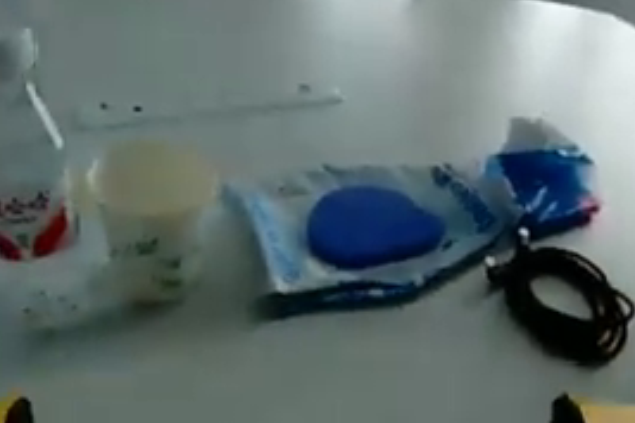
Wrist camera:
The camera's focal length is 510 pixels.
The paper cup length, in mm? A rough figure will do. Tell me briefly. close to 101 mm
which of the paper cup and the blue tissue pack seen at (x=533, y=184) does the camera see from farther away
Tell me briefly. It's the blue tissue pack.
